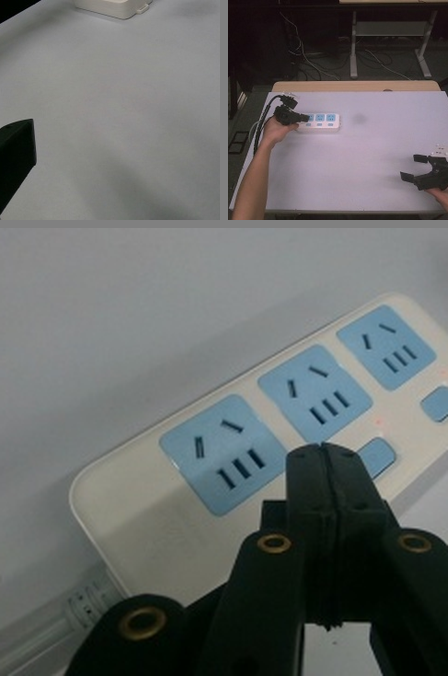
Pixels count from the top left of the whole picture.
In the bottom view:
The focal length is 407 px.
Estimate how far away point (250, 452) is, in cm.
14.0
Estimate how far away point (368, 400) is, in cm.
15.8
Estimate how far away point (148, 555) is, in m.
0.122
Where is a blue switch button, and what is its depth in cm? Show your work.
Position in the image: (375, 456)
Edge pixels: (368, 445), (386, 468)
Size in the image = √((386 - 368)² + (468 - 445)²) = 29 px
Physical size ≈ 1.1 cm
Distance from the camera = focal length · physical size / size in the image = 407 · 1.1 / 29 = 15.4 cm
